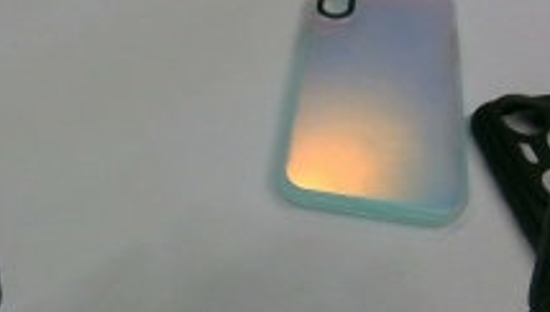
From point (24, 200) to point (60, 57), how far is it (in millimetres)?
91

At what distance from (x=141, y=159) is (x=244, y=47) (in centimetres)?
8.8

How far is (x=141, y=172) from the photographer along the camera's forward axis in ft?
0.768

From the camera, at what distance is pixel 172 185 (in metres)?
0.231

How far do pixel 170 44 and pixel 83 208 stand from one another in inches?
4.22

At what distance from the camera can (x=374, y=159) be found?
24.5 centimetres

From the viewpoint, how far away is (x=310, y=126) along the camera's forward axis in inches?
10.05

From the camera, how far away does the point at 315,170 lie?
9.40 inches

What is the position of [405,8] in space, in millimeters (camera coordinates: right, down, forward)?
(69, -79, 313)

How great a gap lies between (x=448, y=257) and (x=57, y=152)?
0.168 metres

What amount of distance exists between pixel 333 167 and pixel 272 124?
3.6 centimetres

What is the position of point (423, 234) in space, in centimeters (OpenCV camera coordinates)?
(5.7, 3.1, 22.3)

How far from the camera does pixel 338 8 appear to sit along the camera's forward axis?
312 millimetres

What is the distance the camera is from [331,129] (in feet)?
0.837

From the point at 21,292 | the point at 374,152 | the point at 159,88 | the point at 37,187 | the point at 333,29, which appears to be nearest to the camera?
the point at 21,292

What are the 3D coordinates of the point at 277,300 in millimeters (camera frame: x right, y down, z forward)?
(1, 52, 201)

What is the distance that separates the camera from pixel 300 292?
0.667ft

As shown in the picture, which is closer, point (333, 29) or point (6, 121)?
point (6, 121)

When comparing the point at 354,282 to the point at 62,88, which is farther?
the point at 62,88

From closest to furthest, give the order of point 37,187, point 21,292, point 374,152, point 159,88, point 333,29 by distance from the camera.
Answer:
1. point 21,292
2. point 37,187
3. point 374,152
4. point 159,88
5. point 333,29

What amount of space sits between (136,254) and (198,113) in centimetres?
7.8

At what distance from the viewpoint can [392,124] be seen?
0.848 feet

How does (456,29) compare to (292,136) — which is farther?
(456,29)
